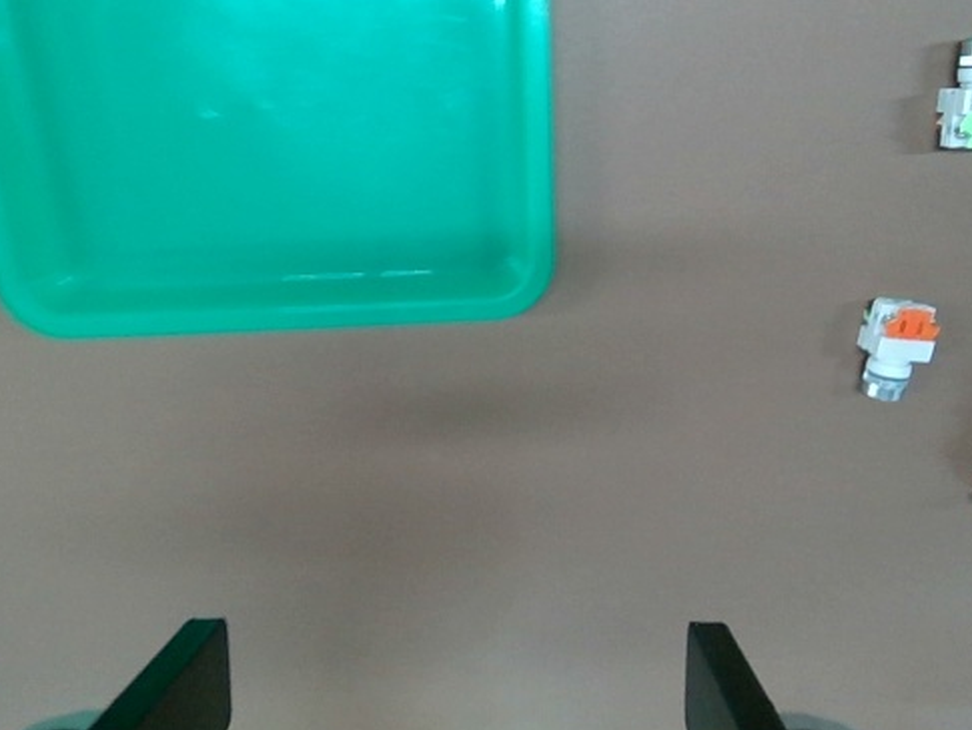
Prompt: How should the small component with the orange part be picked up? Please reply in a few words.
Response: Grip its white body gently

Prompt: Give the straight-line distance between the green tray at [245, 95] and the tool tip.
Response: Looks like 38.5 centimeters.

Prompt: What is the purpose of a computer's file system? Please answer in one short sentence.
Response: It organises how data is stored and retrieved on a storage device.

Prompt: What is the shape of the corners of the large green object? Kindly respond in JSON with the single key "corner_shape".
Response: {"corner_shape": "rounded"}

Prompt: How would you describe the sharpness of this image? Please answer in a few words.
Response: Slightly soft and grainy

